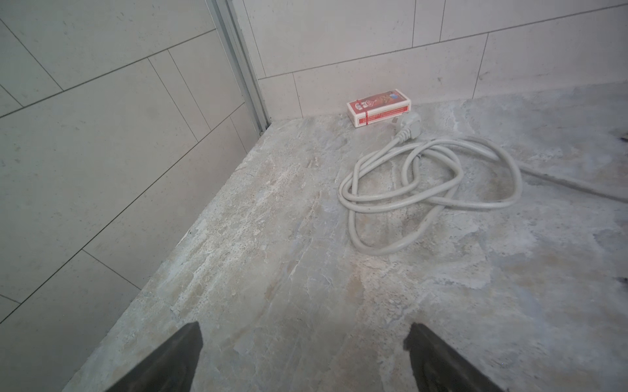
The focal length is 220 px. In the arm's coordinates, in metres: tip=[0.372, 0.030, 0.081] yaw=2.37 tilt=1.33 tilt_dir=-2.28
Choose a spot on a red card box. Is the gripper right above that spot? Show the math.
Red card box: at (378, 107)
Going straight down, the gripper lands at: (329, 383)
Error right in the picture ≈ 0.116 m
Error up in the picture ≈ 0.324 m
Picture right, in the arm's axes = (cos(yaw), sin(yaw)) = (cos(2.37), sin(2.37)) = (-0.717, 0.697)
Picture up, in the arm's axes = (-sin(yaw), cos(yaw)) = (-0.697, -0.717)
Move = error right × picture right + error up × picture up = 0.116 × (-0.717, 0.697) + 0.324 × (-0.697, -0.717) = (-0.309, -0.151) m
Goal = tip + move = (0.372, 0.030) + (-0.309, -0.151) = (0.063, -0.121) m
Distance to move = √((-0.309)² + (-0.151)²) = 0.344 m
Lined up (within 0.02 m)? 0.344 ≥ 0.02, so no
